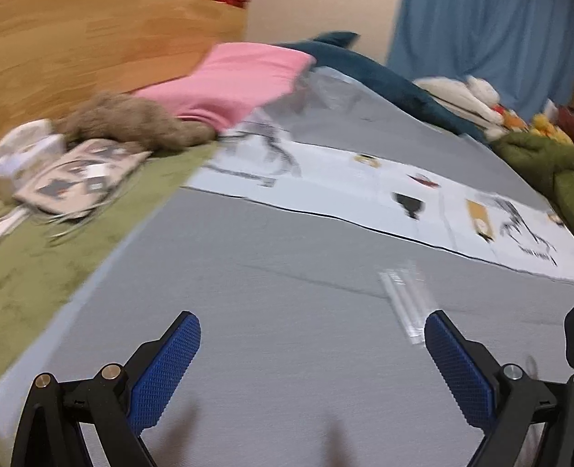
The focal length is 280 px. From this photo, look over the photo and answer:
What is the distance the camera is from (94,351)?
186mm

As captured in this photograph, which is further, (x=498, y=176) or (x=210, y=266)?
(x=498, y=176)

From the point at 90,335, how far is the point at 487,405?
0.912ft

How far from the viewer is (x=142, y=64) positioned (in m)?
0.589

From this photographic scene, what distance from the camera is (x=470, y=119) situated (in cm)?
110.2

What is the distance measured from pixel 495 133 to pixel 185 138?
48.01 inches

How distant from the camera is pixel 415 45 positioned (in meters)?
1.421

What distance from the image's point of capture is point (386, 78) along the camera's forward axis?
95.1 centimetres

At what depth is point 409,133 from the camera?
83.9cm

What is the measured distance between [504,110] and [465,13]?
2.542 feet

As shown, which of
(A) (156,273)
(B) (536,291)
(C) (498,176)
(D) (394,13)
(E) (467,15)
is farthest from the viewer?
(E) (467,15)

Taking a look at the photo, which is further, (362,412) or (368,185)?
(368,185)

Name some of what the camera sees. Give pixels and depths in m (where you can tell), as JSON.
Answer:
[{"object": "wooden headboard", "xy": [62, 50]}, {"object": "brown plush toy", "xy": [131, 123], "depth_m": 0.436}, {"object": "wrapper", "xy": [405, 299], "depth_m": 0.280}, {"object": "pink pillow", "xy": [240, 82], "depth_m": 0.694}]

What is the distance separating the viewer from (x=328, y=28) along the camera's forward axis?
1.012 metres

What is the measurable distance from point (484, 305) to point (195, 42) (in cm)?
107.1

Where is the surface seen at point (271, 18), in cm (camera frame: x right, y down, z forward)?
(-9.7, -99.0, 102.0)

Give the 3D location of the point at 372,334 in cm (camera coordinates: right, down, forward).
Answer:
(7.9, 9.5, 24.2)

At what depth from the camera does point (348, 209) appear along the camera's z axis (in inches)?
15.98
